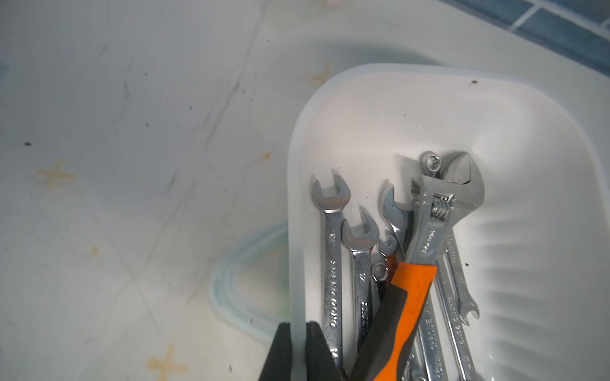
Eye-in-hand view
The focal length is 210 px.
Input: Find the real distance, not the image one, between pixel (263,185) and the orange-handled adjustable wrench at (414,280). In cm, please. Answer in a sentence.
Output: The distance from pixel (263,185) to the orange-handled adjustable wrench at (414,280) is 11.7 centimetres.
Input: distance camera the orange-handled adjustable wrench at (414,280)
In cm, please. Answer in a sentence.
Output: Seen from the camera, the orange-handled adjustable wrench at (414,280) lies at a depth of 13.6 centimetres.
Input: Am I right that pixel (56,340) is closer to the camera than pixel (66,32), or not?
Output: yes
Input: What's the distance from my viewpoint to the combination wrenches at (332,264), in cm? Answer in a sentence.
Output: The depth at the combination wrenches at (332,264) is 14.7 centimetres.
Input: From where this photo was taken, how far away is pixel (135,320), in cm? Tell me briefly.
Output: The camera's distance to pixel (135,320) comes out to 13.5 centimetres.
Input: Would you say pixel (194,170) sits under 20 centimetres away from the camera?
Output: yes
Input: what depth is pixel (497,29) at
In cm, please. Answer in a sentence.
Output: From where the picture was taken, pixel (497,29) is about 21.2 centimetres away.
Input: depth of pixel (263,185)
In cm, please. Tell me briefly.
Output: The camera sees pixel (263,185) at a depth of 15.6 centimetres.
